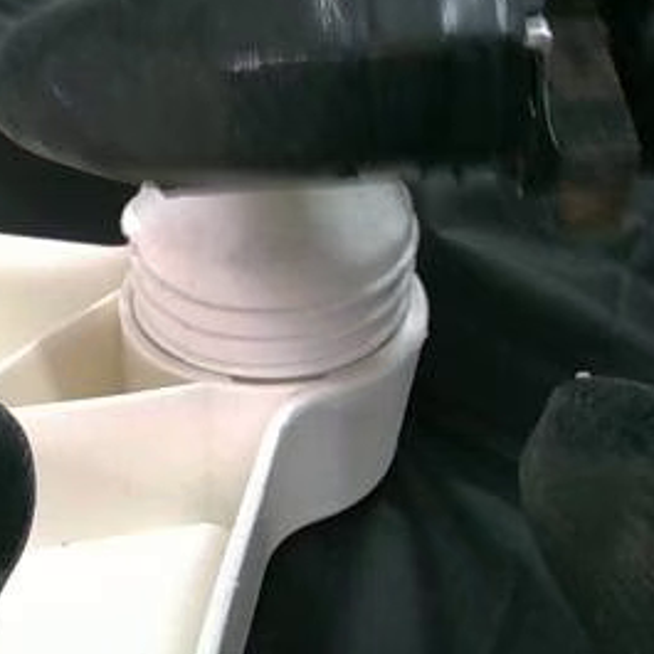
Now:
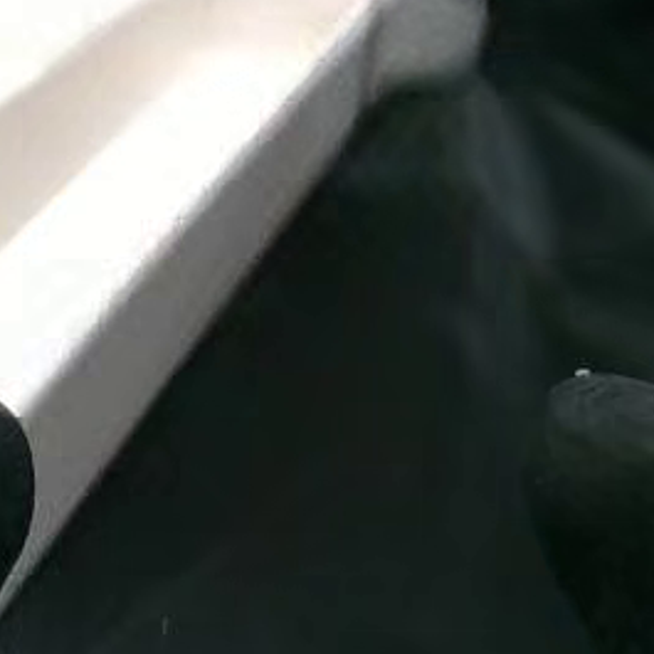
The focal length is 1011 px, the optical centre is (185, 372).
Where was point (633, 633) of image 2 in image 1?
on the gripper
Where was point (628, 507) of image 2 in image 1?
on the gripper
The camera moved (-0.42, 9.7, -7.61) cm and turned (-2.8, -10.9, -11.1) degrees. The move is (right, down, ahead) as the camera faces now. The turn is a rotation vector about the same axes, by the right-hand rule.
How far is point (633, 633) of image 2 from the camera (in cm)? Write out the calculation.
In image 1: it moves with the camera, so can't triangulate
Estimated depth ≈ 8.1 cm
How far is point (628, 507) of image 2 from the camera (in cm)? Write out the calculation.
In image 1: it moves with the camera, so can't triangulate
Estimated depth ≈ 7.9 cm
